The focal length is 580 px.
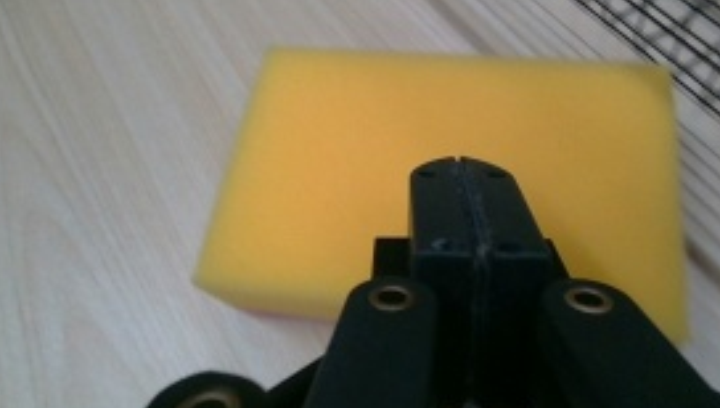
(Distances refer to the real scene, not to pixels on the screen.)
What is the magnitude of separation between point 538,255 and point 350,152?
7.8 cm

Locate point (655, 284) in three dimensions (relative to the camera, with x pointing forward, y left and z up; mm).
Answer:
(101, -53, -14)

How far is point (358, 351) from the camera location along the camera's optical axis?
0.06m

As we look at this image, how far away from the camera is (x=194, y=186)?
0.18m

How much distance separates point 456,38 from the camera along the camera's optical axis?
7.38 inches

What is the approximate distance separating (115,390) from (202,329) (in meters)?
0.03

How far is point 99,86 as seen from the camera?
0.21 metres

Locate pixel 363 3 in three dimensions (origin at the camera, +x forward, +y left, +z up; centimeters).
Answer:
(20.3, -0.2, 7.2)

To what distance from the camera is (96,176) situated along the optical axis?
195 mm

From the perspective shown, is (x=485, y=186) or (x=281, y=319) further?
(x=281, y=319)

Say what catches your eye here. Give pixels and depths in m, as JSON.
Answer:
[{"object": "yellow sponge", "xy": [369, 162], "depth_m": 0.138}]

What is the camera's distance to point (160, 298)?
0.17 m

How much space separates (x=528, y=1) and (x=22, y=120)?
18.4 centimetres

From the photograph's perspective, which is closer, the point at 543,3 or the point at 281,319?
the point at 281,319

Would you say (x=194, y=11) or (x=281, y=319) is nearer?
(x=281, y=319)

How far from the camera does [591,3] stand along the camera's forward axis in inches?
7.18

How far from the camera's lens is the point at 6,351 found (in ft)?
0.57

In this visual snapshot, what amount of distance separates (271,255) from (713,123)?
127 millimetres
